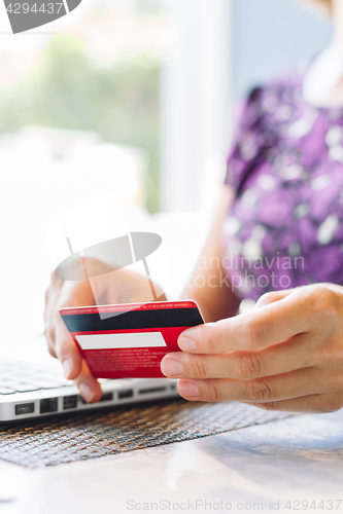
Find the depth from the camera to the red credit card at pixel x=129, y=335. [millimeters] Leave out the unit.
470
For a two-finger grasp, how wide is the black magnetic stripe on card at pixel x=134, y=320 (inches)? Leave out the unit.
0.4
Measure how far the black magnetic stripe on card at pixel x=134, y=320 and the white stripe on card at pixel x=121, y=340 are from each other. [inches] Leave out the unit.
1.1
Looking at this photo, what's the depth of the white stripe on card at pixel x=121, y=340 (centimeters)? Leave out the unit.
47.8
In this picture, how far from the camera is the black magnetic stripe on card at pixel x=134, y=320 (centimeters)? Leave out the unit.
45.6
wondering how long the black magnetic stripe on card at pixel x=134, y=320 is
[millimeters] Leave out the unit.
81
